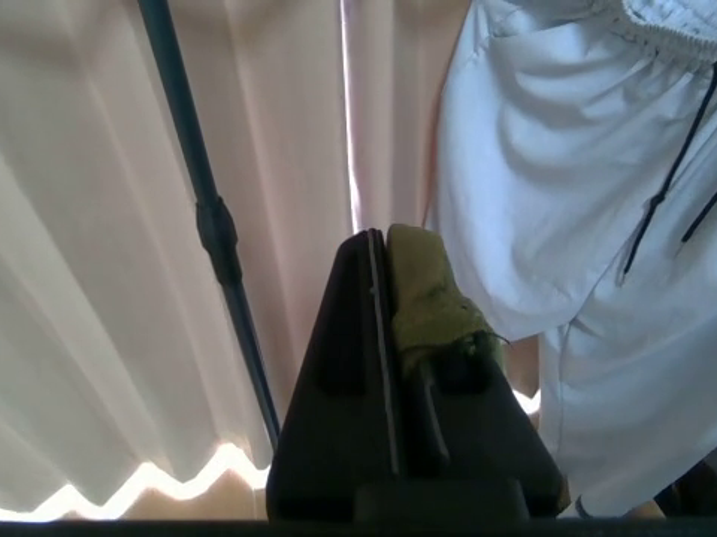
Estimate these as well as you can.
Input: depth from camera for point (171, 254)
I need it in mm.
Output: It's about 670 mm away.
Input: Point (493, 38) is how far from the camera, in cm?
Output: Somewhere near 48.2 cm.
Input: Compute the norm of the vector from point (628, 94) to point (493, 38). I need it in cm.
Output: ~13.7 cm
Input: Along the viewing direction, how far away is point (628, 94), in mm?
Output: 434 mm, roughly.
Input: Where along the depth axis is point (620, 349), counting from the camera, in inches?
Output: It's 23.6 in away.
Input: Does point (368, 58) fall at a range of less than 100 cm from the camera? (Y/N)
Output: Y.
